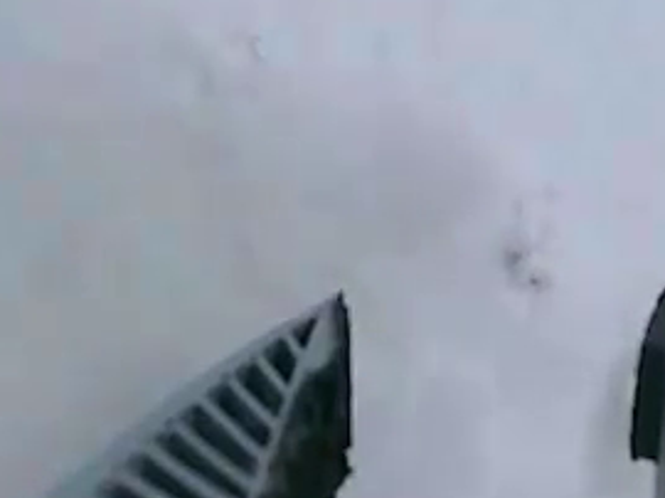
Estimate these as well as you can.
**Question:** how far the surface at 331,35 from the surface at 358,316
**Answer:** 0.039m.

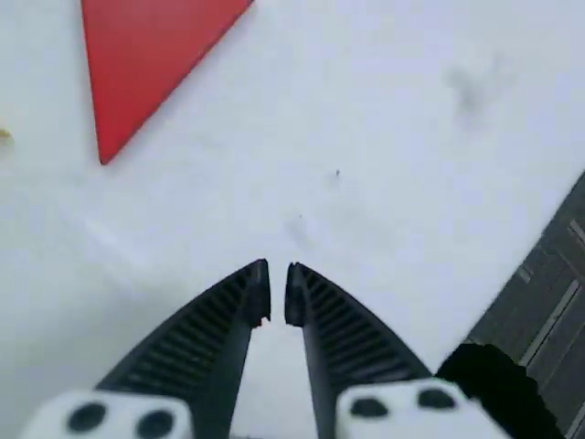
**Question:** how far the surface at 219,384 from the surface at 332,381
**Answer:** 0.024m.

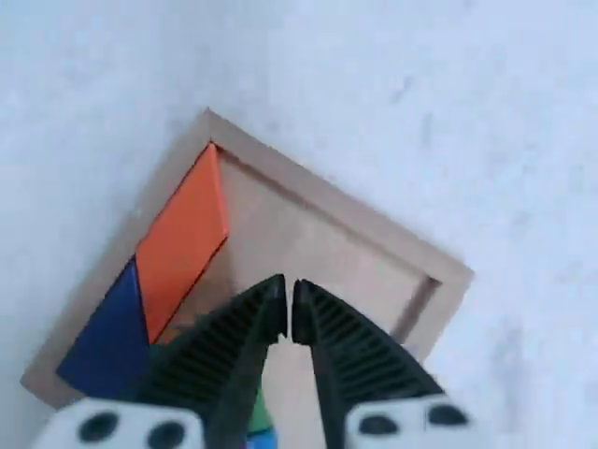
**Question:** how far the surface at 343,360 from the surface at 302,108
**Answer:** 0.104m.

